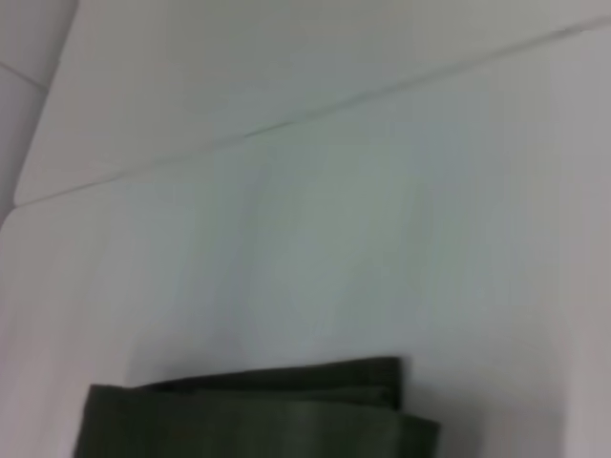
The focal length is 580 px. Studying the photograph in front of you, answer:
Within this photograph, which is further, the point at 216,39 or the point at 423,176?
the point at 216,39

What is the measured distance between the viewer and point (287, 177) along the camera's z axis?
436mm

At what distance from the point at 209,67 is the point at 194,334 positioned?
284 mm

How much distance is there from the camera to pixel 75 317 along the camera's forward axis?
56.9 centimetres

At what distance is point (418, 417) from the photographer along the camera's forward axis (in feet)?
0.877

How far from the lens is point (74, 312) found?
57.4 centimetres

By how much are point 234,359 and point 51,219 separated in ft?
1.345

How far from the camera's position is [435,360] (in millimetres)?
300

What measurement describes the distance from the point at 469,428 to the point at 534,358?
45 mm

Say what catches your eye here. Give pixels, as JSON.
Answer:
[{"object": "shirt", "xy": [259, 411]}]

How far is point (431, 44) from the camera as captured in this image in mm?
391

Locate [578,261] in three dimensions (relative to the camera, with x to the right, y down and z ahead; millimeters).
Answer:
(124, 15, 271)

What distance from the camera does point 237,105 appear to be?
1.704 feet

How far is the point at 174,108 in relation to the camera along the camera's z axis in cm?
60.2

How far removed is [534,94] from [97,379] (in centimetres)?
40.9

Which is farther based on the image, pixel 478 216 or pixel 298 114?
pixel 298 114

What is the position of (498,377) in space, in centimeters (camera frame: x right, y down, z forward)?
(8.9, 7.0, 27.5)

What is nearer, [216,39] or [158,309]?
[158,309]
